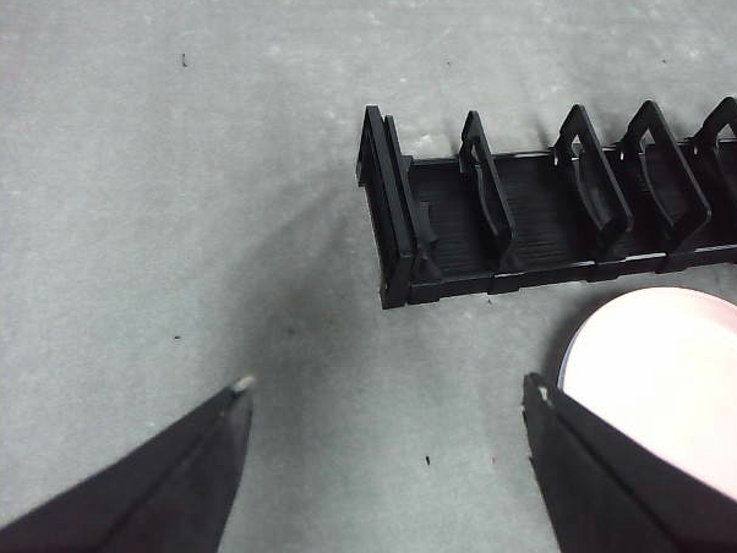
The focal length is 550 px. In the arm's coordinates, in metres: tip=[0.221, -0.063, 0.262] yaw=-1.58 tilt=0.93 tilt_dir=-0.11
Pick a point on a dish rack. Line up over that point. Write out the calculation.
Dish rack: pixel (566, 204)
Going straight down, the gripper lands at: (342, 530)
Gap right in the picture ≈ 0.170 m
Gap up in the picture ≈ 0.235 m
Picture right, in the arm's axes = (cos(yaw), sin(yaw)) = (cos(-1.58), sin(-1.58)) = (-0.009, -1.000)
Picture up, in the arm's axes = (-sin(yaw), cos(yaw)) = (1.000, -0.009)
Move = gap right × picture right + gap up × picture up = 0.170 × (-0.009, -1.000) + 0.235 × (1.000, -0.009) = (0.233, -0.172) m
Target = tip + move = (0.221, -0.063) + (0.233, -0.172) = (0.454, -0.235) m
Distance to move = √(0.233² + (-0.172)²) = 0.290 m
Lined up before the move (within 0.02 m)? 0.290 ≥ 0.02, so no
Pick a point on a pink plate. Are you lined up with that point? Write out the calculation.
Pink plate: pixel (669, 394)
Going straight down, the gripper lands at: (342, 530)
Gap right in the picture ≈ 0.225 m
Gap up in the picture ≈ 0.087 m
Picture right, in the arm's axes = (cos(yaw), sin(yaw)) = (cos(-1.58), sin(-1.58)) = (-0.009, -1.000)
Picture up, in the arm's axes = (-sin(yaw), cos(yaw)) = (1.000, -0.009)
Move = gap right × picture right + gap up × picture up = 0.225 × (-0.009, -1.000) + 0.087 × (1.000, -0.009) = (0.085, -0.226) m
Target = tip + move = (0.221, -0.063) + (0.085, -0.226) = (0.306, -0.289) m
Distance to move = √(0.085² + (-0.226)²) = 0.241 m
Lined up (within 0.02 m)? 0.241 ≥ 0.02, so no
